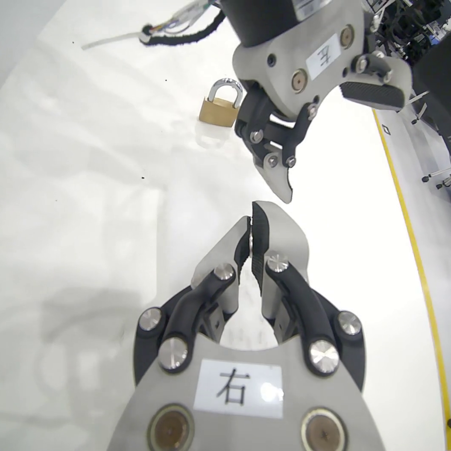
Could you work out the distance between the brass padlock at (218, 112) and the white label at (229, 387)?
(1) 29 millimetres
(2) 60 millimetres
(3) 126 millimetres
(4) 263 millimetres
Answer: (4)
How much length does the white label at (229, 387) have?
(1) 46 millimetres
(2) 10 millimetres
(3) 22 millimetres
(4) 98 millimetres
Answer: (3)
Depth estimate for the white label at (229, 387), please.
(1) 49 millimetres
(2) 92 millimetres
(3) 172 millimetres
Answer: (1)
